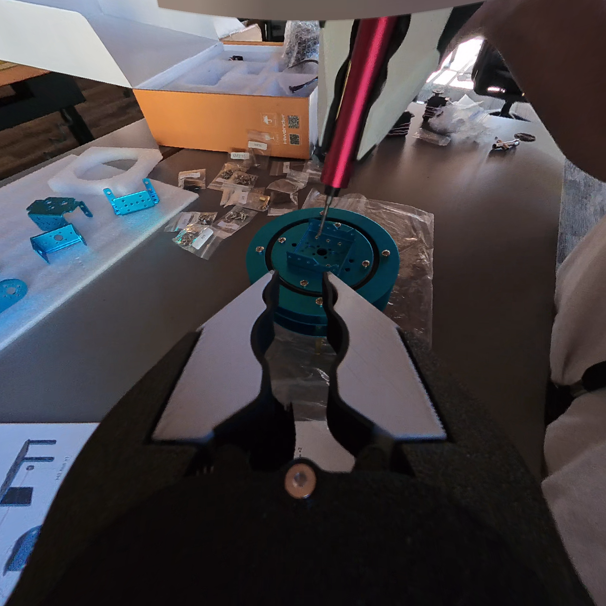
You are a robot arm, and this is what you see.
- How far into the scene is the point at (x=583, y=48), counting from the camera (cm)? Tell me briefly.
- Somewhere near 22.3 centimeters.
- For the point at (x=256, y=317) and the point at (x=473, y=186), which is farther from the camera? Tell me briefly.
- The point at (x=473, y=186), I'd say.
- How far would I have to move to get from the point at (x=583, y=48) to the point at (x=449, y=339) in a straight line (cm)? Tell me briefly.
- About 26.1 centimeters apart.
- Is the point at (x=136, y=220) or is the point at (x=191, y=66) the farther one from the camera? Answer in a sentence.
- The point at (x=191, y=66) lies farther out.
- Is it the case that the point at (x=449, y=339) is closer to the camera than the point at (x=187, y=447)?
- no
